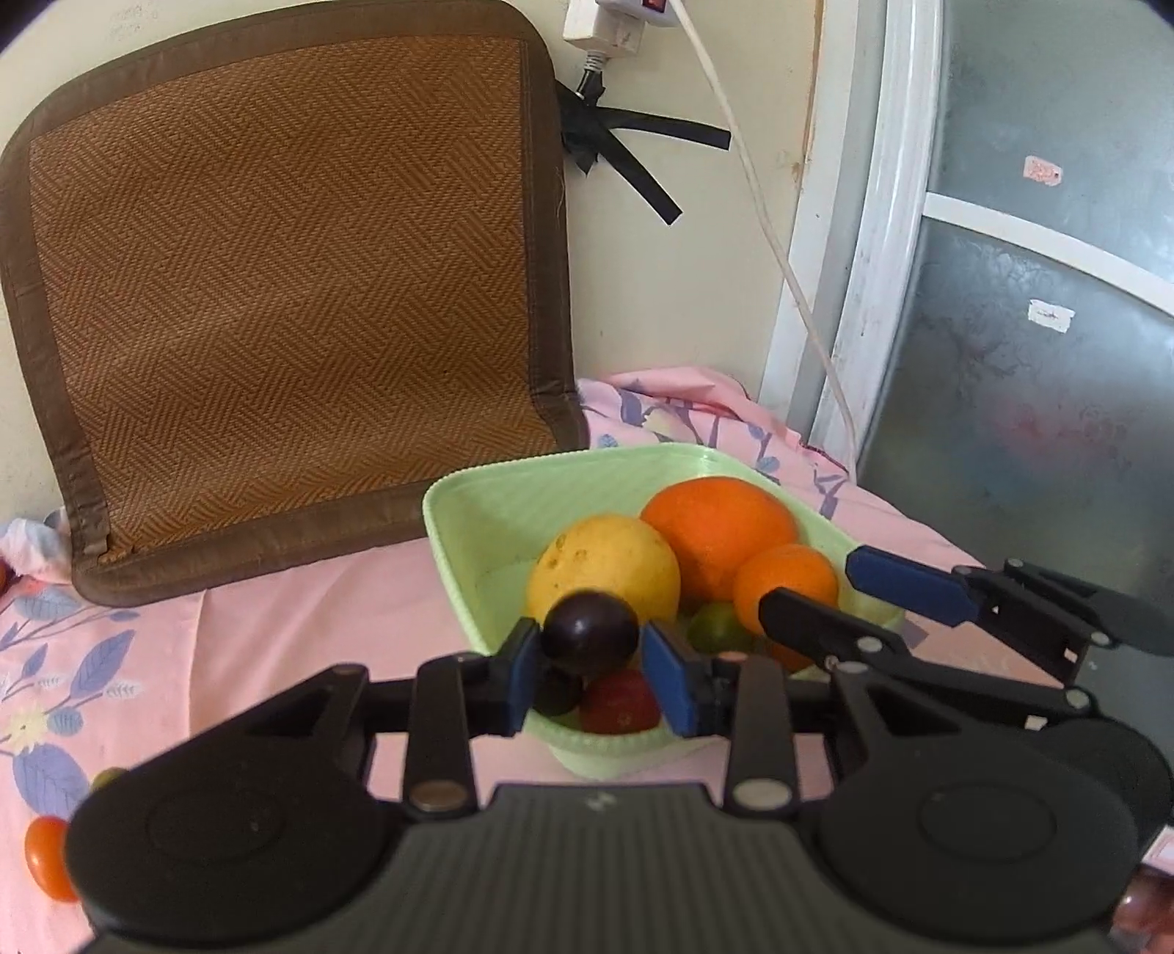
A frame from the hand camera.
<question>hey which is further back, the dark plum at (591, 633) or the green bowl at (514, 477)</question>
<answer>green bowl</answer>
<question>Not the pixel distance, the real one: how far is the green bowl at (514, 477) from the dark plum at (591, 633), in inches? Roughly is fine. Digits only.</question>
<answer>6</answer>
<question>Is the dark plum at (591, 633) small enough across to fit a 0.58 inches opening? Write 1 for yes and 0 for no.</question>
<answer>0</answer>
